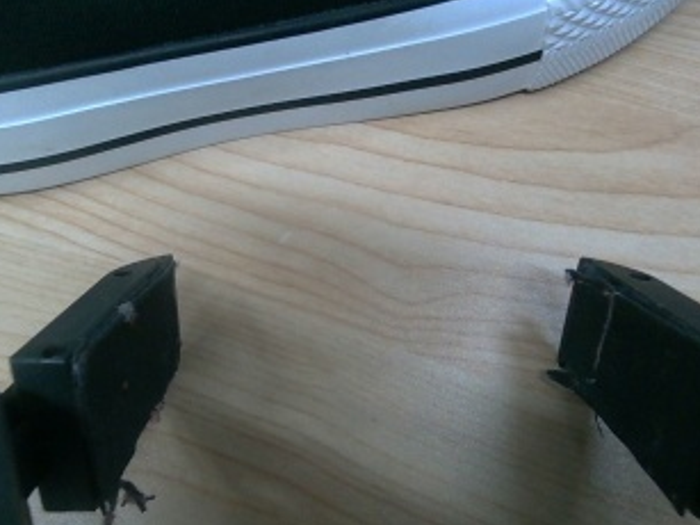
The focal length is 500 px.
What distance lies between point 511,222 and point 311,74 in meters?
0.058

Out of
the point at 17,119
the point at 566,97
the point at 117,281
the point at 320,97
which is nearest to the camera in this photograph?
the point at 117,281

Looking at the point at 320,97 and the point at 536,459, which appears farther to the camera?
the point at 320,97

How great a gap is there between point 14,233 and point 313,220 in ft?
0.231

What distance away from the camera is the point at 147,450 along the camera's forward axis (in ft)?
0.300

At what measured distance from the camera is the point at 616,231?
4.71 inches

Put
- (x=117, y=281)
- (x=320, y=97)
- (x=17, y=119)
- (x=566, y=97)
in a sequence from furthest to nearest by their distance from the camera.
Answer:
(x=566, y=97) → (x=320, y=97) → (x=17, y=119) → (x=117, y=281)

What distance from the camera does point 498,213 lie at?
0.121 metres

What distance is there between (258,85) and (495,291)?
0.229 feet

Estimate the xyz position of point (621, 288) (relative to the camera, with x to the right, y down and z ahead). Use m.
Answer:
(0.042, 0.004, 0.078)

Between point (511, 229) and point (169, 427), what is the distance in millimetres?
86

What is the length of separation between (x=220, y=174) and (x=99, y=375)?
0.072m

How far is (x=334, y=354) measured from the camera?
10.2cm

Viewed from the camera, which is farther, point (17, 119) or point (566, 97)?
point (566, 97)

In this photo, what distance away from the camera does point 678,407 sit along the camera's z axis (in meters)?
0.067

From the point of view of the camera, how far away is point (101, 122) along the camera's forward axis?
0.341 feet

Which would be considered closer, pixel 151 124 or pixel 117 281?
pixel 117 281

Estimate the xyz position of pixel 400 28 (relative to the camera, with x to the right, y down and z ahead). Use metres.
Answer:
(0.011, -0.051, 0.109)

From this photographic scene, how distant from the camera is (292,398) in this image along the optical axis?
0.098 m

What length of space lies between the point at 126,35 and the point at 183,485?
0.283 ft

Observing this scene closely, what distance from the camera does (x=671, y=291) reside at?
0.257 feet

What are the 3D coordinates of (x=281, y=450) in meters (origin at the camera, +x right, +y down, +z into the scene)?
(-0.013, 0.036, 0.093)

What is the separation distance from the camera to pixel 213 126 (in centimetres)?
11.9
